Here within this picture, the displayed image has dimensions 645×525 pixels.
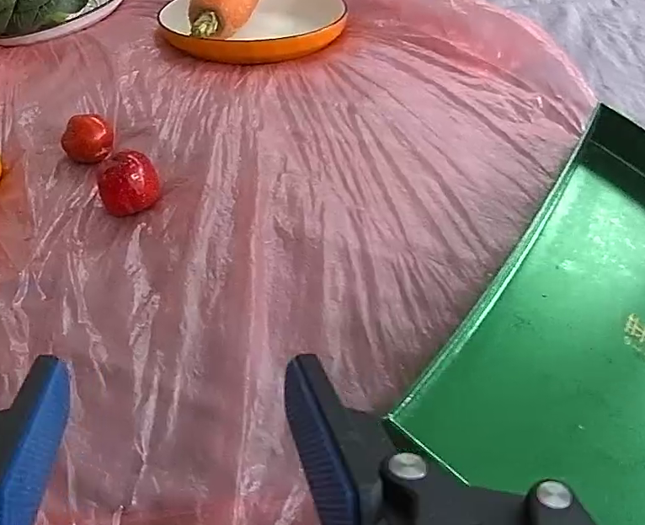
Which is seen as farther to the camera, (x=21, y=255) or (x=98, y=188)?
(x=98, y=188)

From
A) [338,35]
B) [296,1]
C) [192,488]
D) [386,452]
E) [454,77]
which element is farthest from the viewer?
[296,1]

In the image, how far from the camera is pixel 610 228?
293 millimetres

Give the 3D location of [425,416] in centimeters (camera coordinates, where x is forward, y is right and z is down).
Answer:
(20.9, 4.6, 6.3)

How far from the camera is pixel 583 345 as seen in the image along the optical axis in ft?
0.781

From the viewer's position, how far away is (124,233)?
9.98 inches

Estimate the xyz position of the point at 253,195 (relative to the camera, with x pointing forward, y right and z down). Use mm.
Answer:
(274, -36, -36)

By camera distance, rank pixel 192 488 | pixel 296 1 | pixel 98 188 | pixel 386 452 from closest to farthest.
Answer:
1. pixel 386 452
2. pixel 192 488
3. pixel 98 188
4. pixel 296 1

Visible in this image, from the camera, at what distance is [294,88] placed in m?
0.356

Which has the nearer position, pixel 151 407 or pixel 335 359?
pixel 151 407

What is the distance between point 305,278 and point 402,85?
0.631 ft

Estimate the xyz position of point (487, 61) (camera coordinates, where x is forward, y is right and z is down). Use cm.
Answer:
(38.7, 14.2, -15.6)

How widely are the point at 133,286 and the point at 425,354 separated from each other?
0.138 meters

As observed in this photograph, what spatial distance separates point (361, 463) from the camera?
8.4 cm

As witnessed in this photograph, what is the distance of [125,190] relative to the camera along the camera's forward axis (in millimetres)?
255

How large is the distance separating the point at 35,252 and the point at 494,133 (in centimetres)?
29.8

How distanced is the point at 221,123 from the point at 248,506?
0.740ft

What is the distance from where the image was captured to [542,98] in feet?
1.204

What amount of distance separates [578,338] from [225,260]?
0.184 meters

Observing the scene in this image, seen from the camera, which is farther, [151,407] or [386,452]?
[151,407]

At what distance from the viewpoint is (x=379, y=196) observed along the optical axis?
0.285m

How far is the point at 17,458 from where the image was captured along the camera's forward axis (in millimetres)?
72
